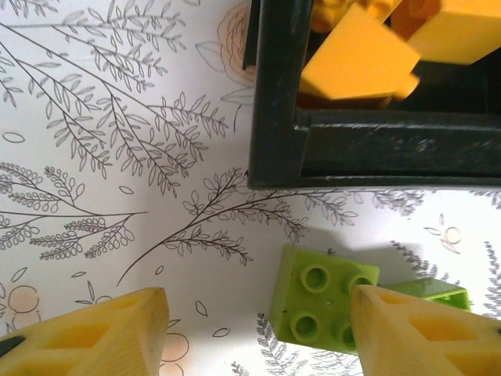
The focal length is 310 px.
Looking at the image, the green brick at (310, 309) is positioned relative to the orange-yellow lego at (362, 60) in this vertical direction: down.
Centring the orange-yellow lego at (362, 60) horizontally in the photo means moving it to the left.
